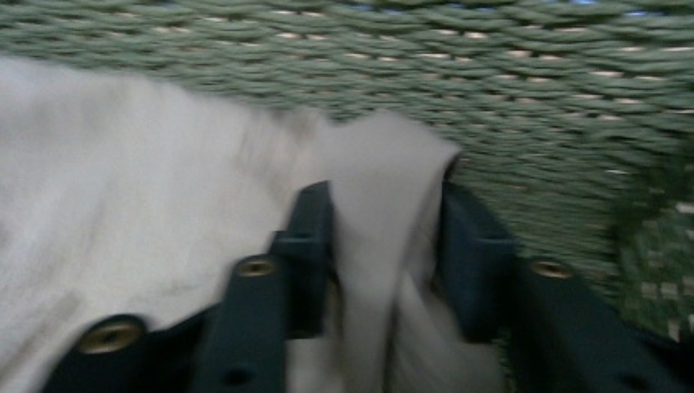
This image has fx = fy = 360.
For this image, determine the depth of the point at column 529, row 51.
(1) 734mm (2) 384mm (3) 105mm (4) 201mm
(3) 105mm
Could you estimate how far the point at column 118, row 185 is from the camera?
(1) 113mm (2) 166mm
(2) 166mm
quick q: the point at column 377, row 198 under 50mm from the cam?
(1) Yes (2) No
(2) No
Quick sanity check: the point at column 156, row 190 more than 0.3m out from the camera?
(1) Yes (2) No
(2) No
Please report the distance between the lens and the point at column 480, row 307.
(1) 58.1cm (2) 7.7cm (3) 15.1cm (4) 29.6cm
(2) 7.7cm
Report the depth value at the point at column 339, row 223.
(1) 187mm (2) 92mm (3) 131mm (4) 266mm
(2) 92mm
